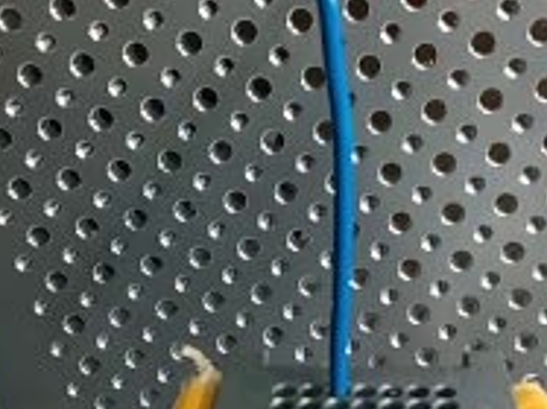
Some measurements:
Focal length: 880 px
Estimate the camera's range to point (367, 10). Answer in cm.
About 30.9 cm.
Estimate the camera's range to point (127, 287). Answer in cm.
About 35.9 cm.
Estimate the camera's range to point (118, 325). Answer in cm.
About 36.5 cm.
